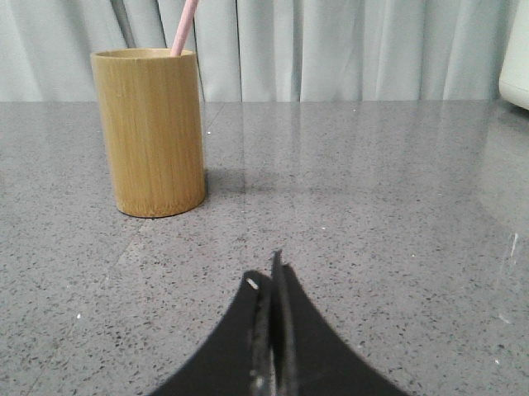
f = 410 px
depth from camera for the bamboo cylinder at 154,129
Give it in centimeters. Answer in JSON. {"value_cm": 31.5}
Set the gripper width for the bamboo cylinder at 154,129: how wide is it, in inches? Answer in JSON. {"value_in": 3.0}
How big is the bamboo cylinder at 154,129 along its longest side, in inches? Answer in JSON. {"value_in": 5.9}
